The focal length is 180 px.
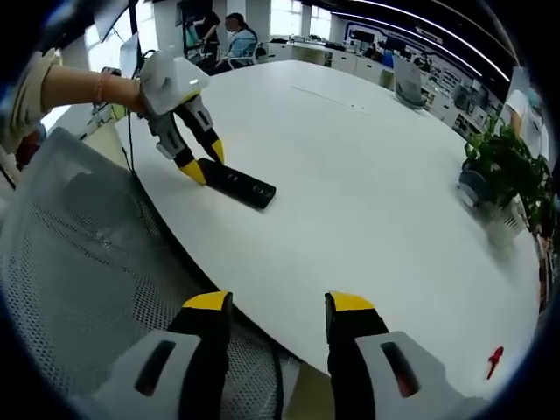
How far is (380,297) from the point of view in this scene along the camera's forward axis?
0.593 ft

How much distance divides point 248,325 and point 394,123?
62.4cm

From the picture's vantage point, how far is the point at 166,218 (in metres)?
0.235

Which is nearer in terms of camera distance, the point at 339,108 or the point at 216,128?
the point at 216,128

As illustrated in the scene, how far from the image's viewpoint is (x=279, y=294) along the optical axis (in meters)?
0.187

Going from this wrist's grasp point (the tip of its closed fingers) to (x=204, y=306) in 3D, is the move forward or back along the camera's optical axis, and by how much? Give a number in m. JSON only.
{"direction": "back", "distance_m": 0.045}

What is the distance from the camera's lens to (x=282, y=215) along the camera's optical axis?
0.245 meters

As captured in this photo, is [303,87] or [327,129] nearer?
[327,129]

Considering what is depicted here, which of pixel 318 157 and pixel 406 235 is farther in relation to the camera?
pixel 318 157

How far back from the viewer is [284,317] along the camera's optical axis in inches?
6.78

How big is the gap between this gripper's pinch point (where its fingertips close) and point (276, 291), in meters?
0.071

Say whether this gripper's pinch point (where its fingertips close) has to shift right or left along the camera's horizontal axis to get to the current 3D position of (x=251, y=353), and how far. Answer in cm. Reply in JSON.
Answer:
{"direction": "left", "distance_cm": 3.9}

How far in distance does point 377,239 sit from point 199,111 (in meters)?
0.314

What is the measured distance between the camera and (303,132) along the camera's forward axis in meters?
0.365

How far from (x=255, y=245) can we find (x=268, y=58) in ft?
11.805

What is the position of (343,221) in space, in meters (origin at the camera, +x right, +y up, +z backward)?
(0.088, -0.017, -0.243)

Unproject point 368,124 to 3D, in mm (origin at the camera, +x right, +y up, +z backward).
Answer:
(241, 228, -417)

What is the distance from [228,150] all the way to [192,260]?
0.211m

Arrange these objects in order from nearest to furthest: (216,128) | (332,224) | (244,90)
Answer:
1. (332,224)
2. (216,128)
3. (244,90)

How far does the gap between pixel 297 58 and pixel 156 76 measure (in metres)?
3.373

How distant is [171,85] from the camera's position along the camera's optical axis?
13.5cm

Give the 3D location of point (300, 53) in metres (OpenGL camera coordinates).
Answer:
(0.367, 2.683, -2.315)

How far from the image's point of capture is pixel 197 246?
0.215 metres

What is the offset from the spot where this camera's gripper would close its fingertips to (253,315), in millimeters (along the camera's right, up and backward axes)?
(-39, -58, -44)

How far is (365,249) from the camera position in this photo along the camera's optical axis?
0.219 meters

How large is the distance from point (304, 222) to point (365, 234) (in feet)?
0.283

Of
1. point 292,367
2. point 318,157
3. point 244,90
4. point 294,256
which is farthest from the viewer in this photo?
point 244,90
